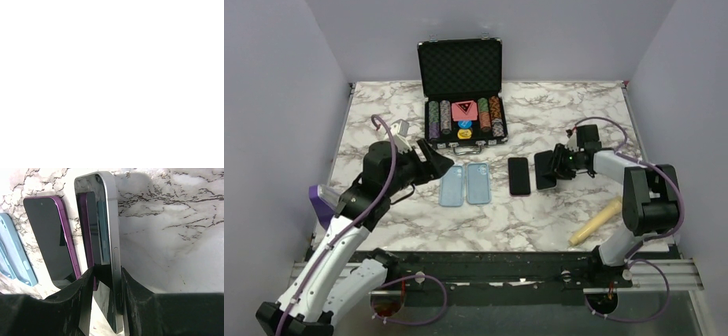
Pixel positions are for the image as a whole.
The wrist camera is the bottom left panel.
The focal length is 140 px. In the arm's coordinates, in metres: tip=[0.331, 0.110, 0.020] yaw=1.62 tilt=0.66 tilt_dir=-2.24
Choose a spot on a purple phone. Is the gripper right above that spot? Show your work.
Purple phone: at (52, 238)
Where the gripper would land: (107, 270)
Gap right in the picture ≈ -0.081 m
Gap up in the picture ≈ 0.023 m
Picture right, in the arm's axes = (cos(yaw), sin(yaw)) = (cos(1.62), sin(1.62)) = (-0.049, 0.999)
Picture up, in the arm's axes = (-sin(yaw), cos(yaw)) = (-0.999, -0.049)
Move = gap right * picture right + gap up * picture up = -0.081 * (-0.049, 0.999) + 0.023 * (-0.999, -0.049) = (-0.019, -0.082) m
Target = tip + move = (0.331, 0.110) + (-0.019, -0.082) = (0.312, 0.028) m
Distance to move = sqrt((-0.019)^2 + (-0.082)^2) = 0.084 m
Lined up (within 0.02 m)? 0.084 >= 0.02, so no
